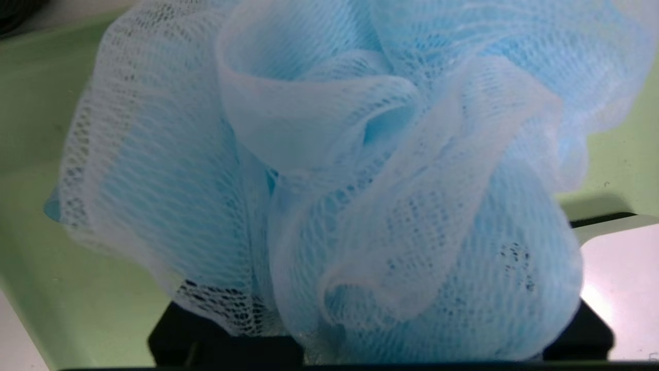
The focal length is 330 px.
Is the distance from the camera to pixel x=631, y=174 smaller than the distance from the camera to pixel x=46, y=127? Format: JSON
Answer: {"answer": false}
Which one is closer up, pixel x=62, y=24 or pixel x=33, y=305? Format: JSON
Answer: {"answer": "pixel x=62, y=24"}
Please report the distance between the lens and pixel x=81, y=74. I need it in cm. Format: JSON
Answer: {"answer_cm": 12.4}
Depth to pixel x=70, y=256, please. I need it in cm. Format: JSON
Answer: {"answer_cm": 14.0}
Find the distance between pixel x=47, y=222 and the camera. I need it in cm. Format: JSON
Answer: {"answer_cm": 13.6}
